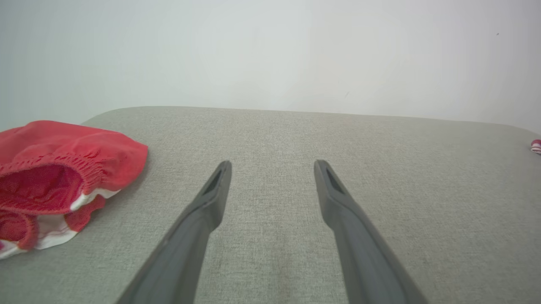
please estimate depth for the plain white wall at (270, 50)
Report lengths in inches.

Looks like 20.8 in.

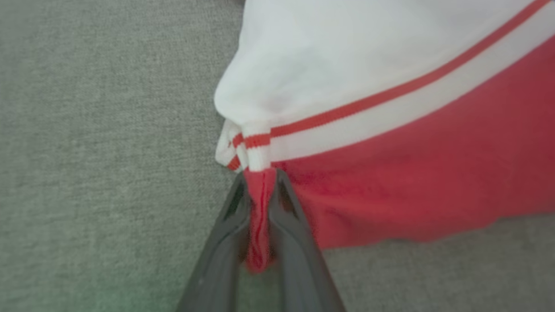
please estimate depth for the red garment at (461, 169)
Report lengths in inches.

Looks like 3.9 in.

